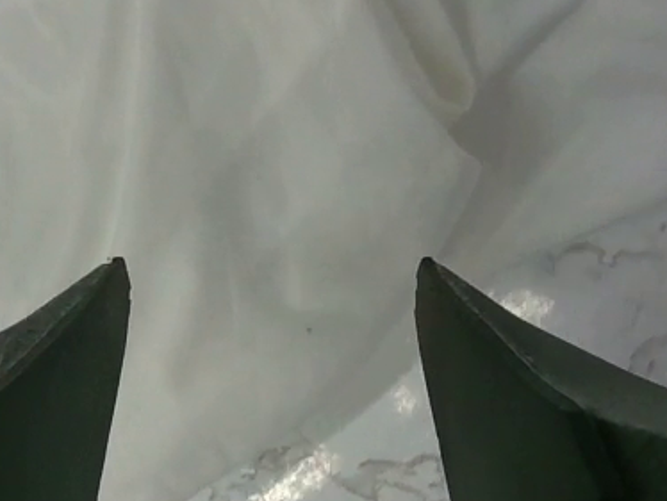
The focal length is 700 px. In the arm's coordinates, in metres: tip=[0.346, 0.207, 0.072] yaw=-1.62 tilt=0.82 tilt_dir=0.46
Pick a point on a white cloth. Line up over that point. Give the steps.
White cloth: pixel (179, 50)
Going straight down, the gripper lands at: (319, 255)
Error right in the picture ≈ -0.037 m
Error up in the picture ≈ 0.049 m
Picture right, in the arm's axes = (cos(yaw), sin(yaw)) = (cos(-1.62), sin(-1.62)) = (-0.049, -0.999)
Picture up, in the arm's axes = (-sin(yaw), cos(yaw)) = (0.999, -0.049)
Move = error right × picture right + error up × picture up = -0.037 × (-0.049, -0.999) + 0.049 × (0.999, -0.049) = (0.051, 0.035) m
Target = tip + move = (0.346, 0.207) + (0.051, 0.035) = (0.397, 0.242) m
Length of the move = √(0.051² + 0.035²) = 0.062 m
Lined up already (within 0.02 m)? 0.062 ≥ 0.02, so no
